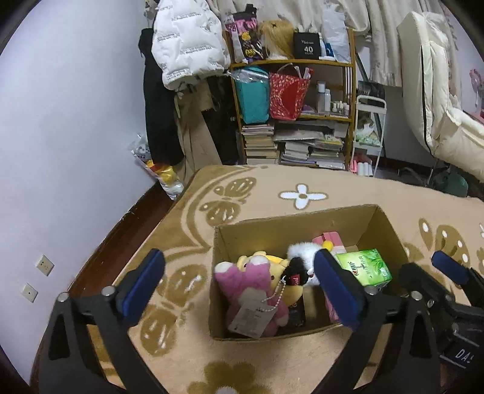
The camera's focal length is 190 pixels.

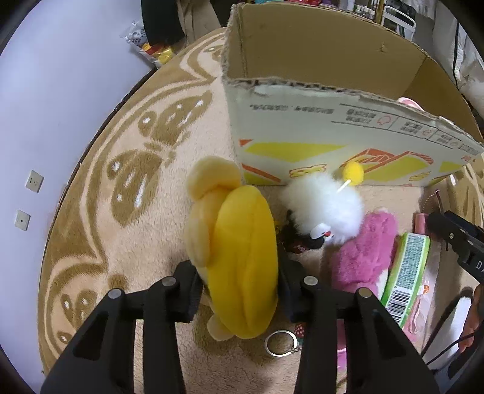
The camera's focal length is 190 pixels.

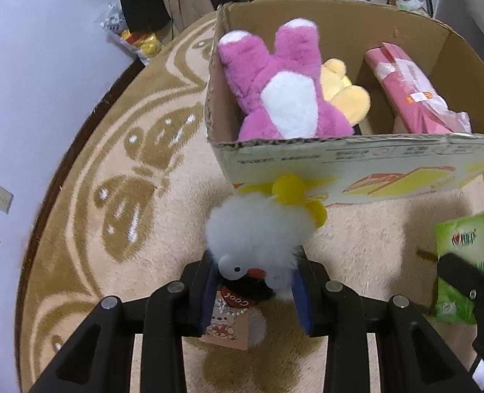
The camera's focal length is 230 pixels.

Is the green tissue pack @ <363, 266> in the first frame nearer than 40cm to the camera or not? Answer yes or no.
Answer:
yes
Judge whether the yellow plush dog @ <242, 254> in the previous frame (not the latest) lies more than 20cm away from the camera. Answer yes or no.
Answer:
no
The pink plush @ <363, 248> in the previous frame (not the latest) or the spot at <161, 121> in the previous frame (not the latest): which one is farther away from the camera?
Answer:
the spot at <161, 121> in the previous frame (not the latest)
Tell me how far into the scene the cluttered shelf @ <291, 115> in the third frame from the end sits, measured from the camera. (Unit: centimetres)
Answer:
89.9cm
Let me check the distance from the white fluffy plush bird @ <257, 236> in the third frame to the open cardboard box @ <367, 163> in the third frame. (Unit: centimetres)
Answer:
6.6cm
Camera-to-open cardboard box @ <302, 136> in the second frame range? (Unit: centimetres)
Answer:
8.9cm
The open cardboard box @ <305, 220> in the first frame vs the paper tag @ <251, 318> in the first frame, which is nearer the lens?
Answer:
the paper tag
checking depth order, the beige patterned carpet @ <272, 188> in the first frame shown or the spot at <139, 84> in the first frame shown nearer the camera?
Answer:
the beige patterned carpet @ <272, 188> in the first frame shown
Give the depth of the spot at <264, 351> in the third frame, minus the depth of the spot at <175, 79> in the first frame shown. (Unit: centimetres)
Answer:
-46.7cm
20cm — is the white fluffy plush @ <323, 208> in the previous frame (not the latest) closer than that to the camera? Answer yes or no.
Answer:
yes
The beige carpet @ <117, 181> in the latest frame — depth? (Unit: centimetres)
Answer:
23.5cm
